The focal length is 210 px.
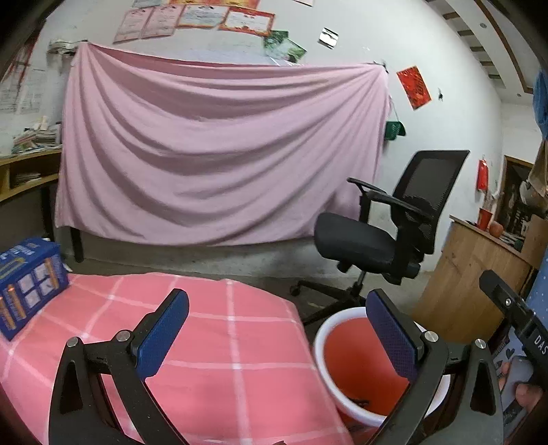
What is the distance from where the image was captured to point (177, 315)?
0.307 ft

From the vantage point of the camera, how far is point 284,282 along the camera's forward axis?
1.256 m

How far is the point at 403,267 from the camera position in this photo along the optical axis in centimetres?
57.0

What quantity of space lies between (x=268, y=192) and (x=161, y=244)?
0.599 m

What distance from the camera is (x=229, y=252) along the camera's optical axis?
117.1 cm

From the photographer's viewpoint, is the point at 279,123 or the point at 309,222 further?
the point at 309,222

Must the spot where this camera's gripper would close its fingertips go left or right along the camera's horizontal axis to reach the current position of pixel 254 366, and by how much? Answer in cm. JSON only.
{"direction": "left", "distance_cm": 2.3}

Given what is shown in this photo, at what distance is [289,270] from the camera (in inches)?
51.17

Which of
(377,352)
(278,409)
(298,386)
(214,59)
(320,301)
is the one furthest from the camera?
(320,301)

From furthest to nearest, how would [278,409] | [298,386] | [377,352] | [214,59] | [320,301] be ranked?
[320,301], [214,59], [377,352], [298,386], [278,409]

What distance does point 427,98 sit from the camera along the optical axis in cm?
104.4

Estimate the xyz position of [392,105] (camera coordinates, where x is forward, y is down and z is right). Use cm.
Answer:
(97.8, -78.0, 73.0)

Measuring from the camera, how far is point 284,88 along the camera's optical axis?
0.856m

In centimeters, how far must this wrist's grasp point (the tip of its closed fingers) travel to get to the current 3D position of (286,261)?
115.1

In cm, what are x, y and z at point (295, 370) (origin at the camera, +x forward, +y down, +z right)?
(21.4, 16.9, 2.6)

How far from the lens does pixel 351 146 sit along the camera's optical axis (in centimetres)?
103.0

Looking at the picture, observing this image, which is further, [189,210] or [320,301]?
[320,301]

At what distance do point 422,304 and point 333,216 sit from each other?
0.579m

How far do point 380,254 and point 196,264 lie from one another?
968 millimetres

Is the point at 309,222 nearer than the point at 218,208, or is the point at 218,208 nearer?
the point at 218,208

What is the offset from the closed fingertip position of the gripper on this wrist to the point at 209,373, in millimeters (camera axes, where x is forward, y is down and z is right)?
(57, 124, -73)

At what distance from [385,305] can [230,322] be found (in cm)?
24.8

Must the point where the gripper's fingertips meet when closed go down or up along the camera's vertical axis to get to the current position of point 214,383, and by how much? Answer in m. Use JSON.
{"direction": "down", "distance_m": 0.128}

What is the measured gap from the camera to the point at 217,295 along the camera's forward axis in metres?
0.337

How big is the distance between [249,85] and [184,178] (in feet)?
1.762

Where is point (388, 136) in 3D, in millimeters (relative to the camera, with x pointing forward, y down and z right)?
(993, -548, 660)

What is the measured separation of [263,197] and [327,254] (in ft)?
1.600
